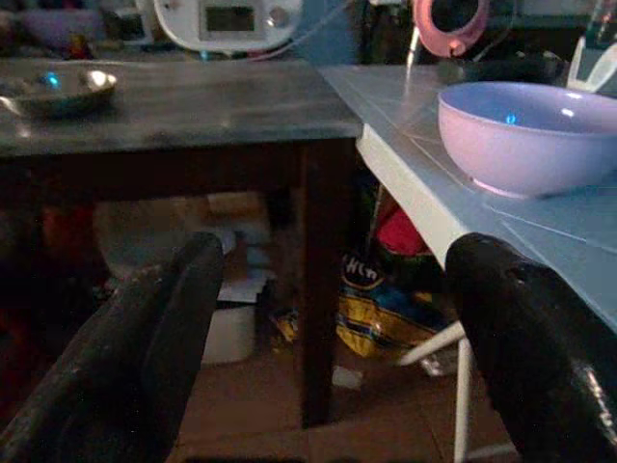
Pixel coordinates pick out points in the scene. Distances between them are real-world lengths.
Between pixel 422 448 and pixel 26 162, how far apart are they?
851 millimetres

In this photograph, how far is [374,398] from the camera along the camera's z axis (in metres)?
0.90

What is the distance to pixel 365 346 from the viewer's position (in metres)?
0.87

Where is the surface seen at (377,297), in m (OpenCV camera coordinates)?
(0.154, 0.153, 0.889)

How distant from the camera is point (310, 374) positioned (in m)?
0.75

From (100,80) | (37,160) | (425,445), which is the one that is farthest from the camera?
(425,445)

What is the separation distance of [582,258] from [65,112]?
496 millimetres

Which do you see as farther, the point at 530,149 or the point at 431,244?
the point at 431,244

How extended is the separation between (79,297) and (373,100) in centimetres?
91.0

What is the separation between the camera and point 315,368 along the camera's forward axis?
0.74m

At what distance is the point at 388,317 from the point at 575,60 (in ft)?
1.99

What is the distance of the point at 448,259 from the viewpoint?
0.10 metres

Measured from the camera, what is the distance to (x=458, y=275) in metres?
0.09

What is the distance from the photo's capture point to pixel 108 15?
0.85m

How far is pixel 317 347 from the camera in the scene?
0.71m

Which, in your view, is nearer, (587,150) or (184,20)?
(587,150)

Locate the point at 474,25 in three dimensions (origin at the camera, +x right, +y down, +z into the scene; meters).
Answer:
(0.289, -0.354, 0.683)

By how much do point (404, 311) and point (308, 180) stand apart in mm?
480

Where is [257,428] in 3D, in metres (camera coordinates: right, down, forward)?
(-0.109, 0.429, 0.847)

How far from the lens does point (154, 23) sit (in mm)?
865

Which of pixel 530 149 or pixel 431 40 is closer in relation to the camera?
pixel 530 149

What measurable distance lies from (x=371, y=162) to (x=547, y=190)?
0.630 feet

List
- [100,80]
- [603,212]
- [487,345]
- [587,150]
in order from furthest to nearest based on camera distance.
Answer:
[100,80]
[603,212]
[587,150]
[487,345]
